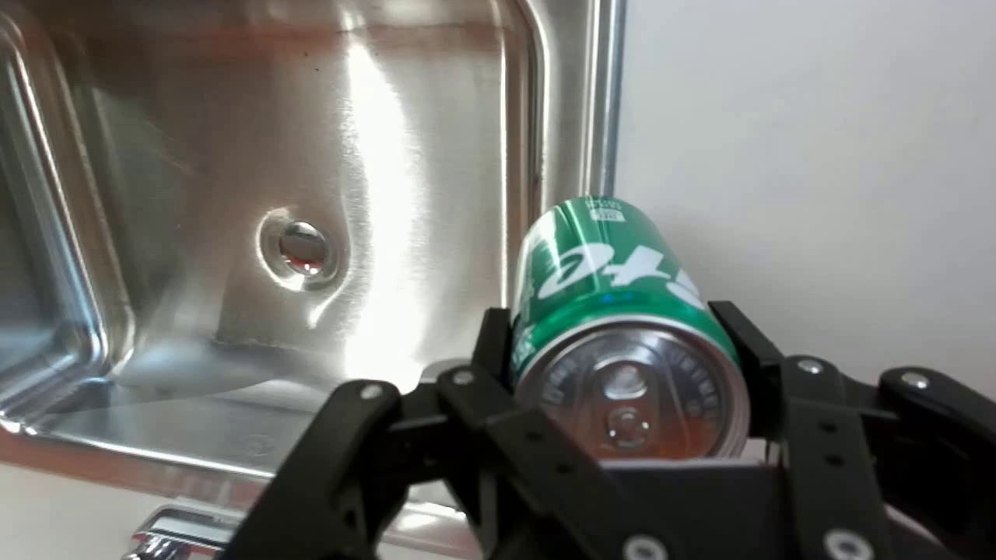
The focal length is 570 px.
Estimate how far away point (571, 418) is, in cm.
13.4
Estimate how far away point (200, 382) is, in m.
0.477
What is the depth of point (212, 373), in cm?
48.1
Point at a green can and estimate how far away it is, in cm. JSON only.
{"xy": [624, 355], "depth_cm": 12.6}
